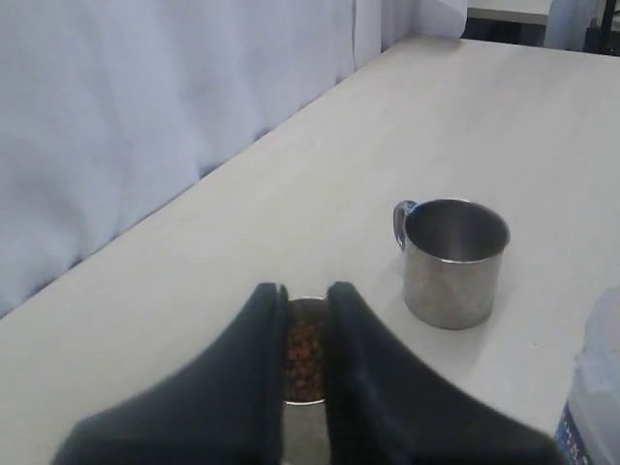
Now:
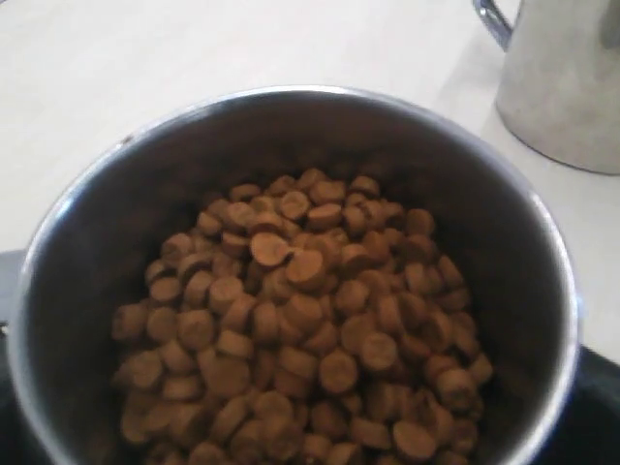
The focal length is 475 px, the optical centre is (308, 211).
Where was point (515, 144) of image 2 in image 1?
[406, 307]
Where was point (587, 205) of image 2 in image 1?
[428, 340]
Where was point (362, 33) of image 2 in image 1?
[350, 236]
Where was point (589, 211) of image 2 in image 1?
[427, 343]
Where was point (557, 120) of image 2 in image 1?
[417, 300]
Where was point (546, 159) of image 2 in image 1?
[418, 316]
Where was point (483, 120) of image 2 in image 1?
[396, 293]
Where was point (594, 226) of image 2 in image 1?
[427, 349]
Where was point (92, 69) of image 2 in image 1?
[213, 244]
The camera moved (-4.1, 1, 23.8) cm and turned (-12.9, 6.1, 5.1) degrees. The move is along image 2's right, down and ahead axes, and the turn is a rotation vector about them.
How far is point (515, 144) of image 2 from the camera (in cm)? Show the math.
In image 1: (406, 307)
Lens distortion: small
Corrected for the turn = (406, 307) rotated by (12.9, -6.1, -5.1) degrees = (356, 192)
Shift in x = 356 - 515 = -159 px
Pixels from centre = 356 - 308 = 48 px
Depth = (focal length · move right - pixels from centre · move ahead) / shift = (475 · (-4.1) - 48 · 23.8) / (-159) = (-1947.5 - 1142.4) / (-159) = -3089.9 / (-159) = 19.4 cm
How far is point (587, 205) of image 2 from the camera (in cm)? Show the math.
In image 1: (428, 340)
Lens distortion: small
Corrected for the turn = (428, 340) rotated by (12.9, -6.1, -5.1) degrees = (378, 220)
Shift in x = 378 - 587 = -209 px
Pixels from centre = 378 - 308 = 70 px
Depth = (focal length · move right - pixels from centre · move ahead) / shift = (475 · (-4.1) - 70 · 23.8) / (-209) = (-1947.5 - 1666) / (-209) = -3613.5 / (-209) = 17.3 cm
